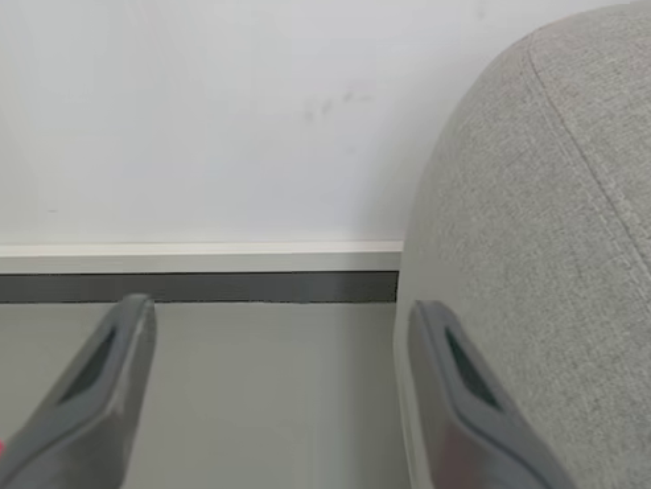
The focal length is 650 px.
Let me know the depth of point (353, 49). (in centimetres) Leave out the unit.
47.4

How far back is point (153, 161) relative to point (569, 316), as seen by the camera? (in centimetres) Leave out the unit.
32.2

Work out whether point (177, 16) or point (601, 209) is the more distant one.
point (177, 16)

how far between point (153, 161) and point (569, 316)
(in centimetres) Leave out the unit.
40.1

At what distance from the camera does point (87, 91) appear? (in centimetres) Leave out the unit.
48.7

